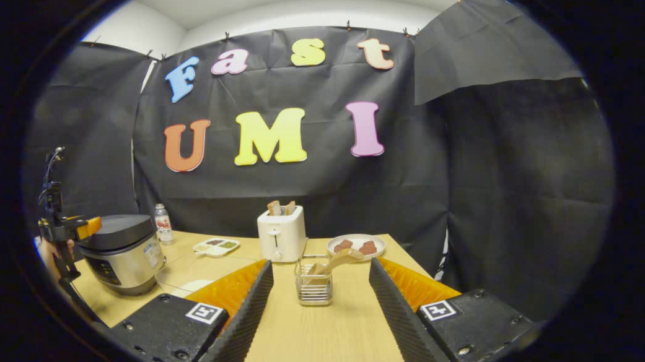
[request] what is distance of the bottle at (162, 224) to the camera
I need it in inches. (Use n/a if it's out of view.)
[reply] 22.1 inches.
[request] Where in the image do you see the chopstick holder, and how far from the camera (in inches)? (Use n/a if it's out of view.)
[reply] (314, 282), 13.1 inches
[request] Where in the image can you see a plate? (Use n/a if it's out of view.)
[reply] (358, 243)
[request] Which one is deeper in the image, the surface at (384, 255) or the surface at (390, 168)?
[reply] The surface at (390, 168).
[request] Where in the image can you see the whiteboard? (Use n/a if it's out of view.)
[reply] n/a
